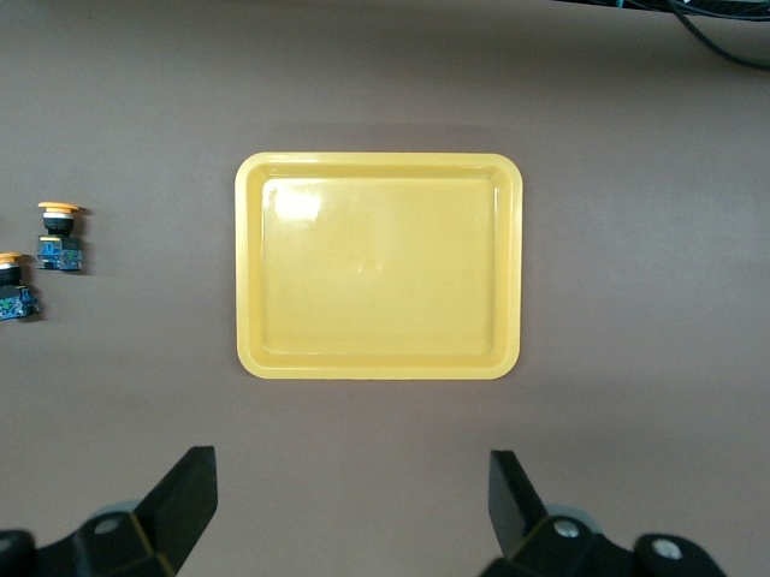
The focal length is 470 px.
> Moving sideways, through which edge could the yellow buttons at pixel (15, 289) leave the frame only after the longer trip: left or right?
right
> Suppose the planner flips the frame vertically. Which side, left or right, holds the yellow buttons at pixel (15, 289)?
left
